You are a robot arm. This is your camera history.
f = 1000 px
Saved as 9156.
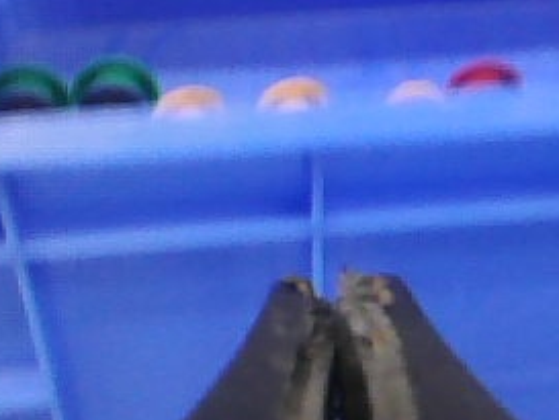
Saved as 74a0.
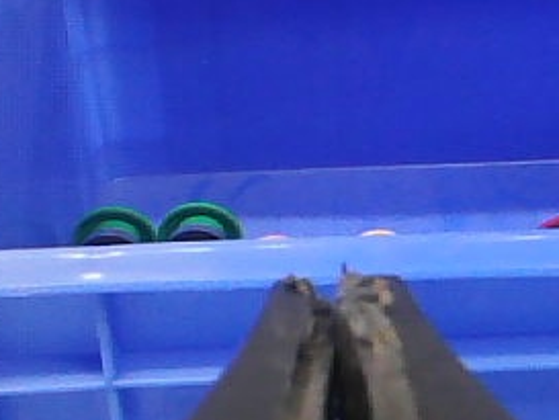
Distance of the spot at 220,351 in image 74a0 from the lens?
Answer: 22.3 centimetres
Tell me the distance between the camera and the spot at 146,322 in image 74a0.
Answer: 21.7 centimetres
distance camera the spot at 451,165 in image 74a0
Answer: 54.8 centimetres
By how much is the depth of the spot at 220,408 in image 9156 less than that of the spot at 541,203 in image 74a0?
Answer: 42.7 centimetres
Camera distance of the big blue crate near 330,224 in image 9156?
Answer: 21.9 centimetres
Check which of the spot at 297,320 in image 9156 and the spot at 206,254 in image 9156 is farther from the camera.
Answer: the spot at 206,254 in image 9156
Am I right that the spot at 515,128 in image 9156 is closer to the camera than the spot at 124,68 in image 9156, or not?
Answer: yes
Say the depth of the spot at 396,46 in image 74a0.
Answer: 51.2 centimetres
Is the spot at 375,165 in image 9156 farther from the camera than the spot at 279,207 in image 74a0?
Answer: no
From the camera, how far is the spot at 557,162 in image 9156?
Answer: 21.8 centimetres
